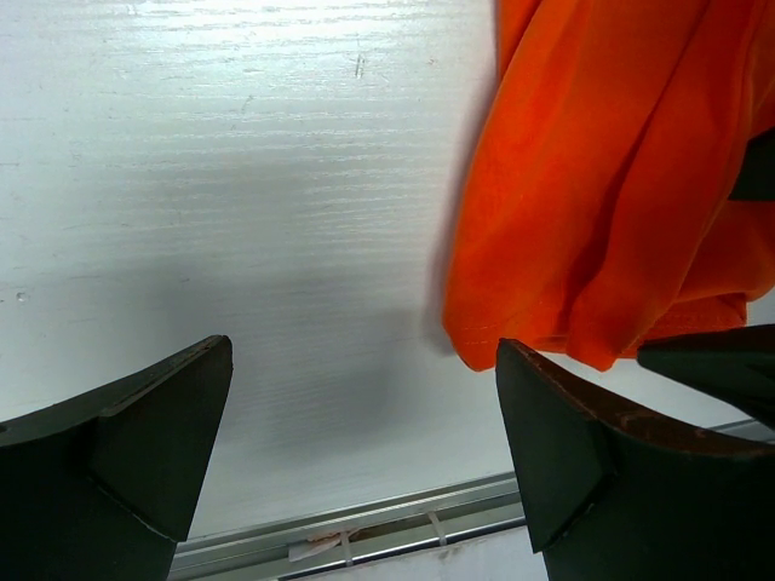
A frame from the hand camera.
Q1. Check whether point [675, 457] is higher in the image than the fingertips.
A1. No.

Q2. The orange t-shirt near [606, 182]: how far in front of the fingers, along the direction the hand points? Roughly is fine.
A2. Around 8 cm forward.

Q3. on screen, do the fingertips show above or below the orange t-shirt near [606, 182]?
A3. The fingertips appear below the orange t-shirt near [606, 182] in the 2D image.

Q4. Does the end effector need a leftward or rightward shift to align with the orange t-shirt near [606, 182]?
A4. I'd say right.

